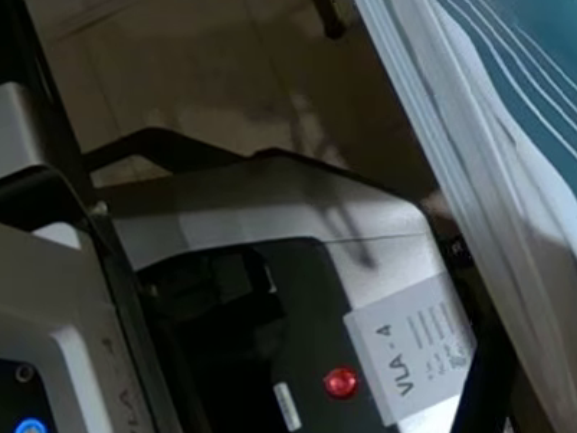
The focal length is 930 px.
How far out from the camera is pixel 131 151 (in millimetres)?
943

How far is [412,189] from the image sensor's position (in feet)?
3.537

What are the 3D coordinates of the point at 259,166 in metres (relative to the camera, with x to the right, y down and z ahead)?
(-0.021, -0.047, 0.875)

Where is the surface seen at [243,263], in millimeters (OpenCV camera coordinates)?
(-34, 41, 865)

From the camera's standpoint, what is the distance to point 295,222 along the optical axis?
842 millimetres

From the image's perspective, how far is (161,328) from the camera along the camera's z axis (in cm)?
62.1

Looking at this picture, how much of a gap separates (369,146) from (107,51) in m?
0.363

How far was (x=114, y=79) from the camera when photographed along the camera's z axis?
1.229m

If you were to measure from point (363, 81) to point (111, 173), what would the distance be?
324 mm

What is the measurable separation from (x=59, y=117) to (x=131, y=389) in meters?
0.169

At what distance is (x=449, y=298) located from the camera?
0.782 metres

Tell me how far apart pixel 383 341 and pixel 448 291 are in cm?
6.9

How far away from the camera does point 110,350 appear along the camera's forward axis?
0.506 metres

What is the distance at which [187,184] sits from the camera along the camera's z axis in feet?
2.916

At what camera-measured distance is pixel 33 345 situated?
0.475 m

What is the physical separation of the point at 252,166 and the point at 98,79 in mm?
427

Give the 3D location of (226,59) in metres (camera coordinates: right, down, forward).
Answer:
(-0.068, -0.193, 1.184)
